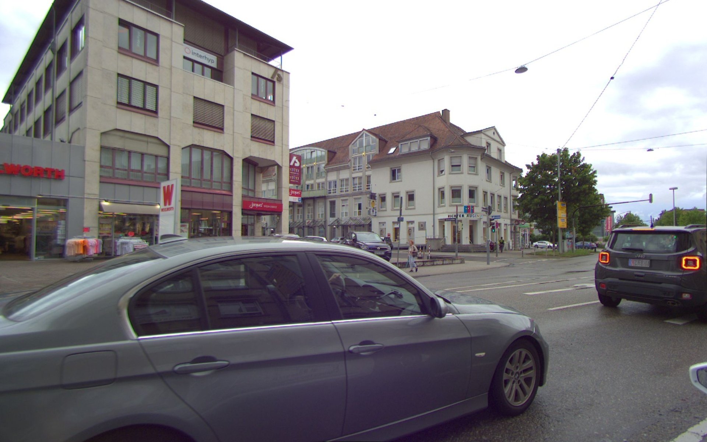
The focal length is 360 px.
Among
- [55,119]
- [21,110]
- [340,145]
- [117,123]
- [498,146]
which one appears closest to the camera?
[117,123]

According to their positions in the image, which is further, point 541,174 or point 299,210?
point 299,210

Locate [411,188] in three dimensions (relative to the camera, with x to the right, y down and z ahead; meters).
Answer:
(6.73, -4.16, 44.25)

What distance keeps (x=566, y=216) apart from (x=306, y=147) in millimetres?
38129

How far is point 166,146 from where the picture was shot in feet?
72.8

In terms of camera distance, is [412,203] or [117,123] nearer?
[117,123]

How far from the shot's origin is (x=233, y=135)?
2551cm

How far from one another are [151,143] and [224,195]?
5308 millimetres

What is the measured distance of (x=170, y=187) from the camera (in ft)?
44.2

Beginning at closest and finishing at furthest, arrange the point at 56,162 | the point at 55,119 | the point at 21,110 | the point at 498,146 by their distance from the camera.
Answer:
the point at 56,162 < the point at 55,119 < the point at 21,110 < the point at 498,146

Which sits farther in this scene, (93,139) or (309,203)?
(309,203)

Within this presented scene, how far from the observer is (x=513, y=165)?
5165cm

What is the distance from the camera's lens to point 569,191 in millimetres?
36908

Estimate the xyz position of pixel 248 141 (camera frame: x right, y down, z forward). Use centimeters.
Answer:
(-785, -574, 2643)

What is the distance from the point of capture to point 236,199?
25572 millimetres

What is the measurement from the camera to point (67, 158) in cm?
1838

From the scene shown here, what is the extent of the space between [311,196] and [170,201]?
4383 centimetres

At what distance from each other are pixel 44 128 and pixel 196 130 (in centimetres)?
1247

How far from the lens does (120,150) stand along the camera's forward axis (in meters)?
20.6

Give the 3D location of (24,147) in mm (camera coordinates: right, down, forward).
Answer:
(-15679, -3451, 17139)

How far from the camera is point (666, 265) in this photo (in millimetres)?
6377

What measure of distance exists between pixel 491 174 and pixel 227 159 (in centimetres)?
3326

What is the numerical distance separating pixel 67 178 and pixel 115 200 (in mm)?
2329
